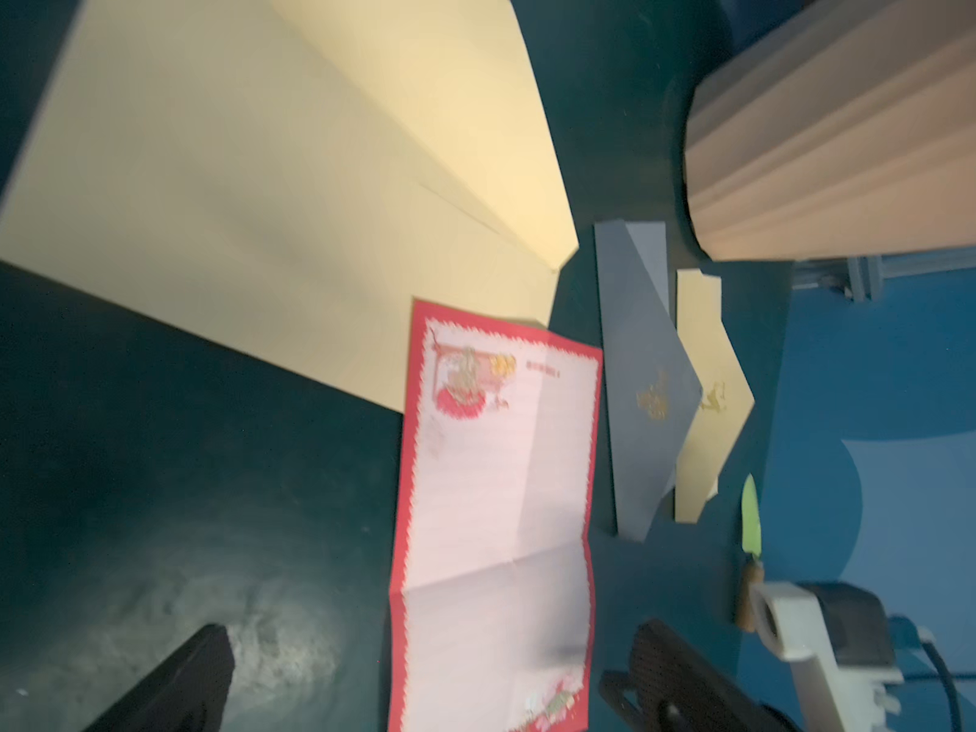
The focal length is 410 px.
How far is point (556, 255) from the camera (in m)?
0.243
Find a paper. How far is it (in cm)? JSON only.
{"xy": [493, 573], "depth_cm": 22.5}
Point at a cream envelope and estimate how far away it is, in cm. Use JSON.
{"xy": [261, 184], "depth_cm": 13.8}
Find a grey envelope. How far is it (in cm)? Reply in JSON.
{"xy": [652, 382], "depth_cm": 27.7}
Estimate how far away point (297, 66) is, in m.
0.142
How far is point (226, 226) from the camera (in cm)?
13.2
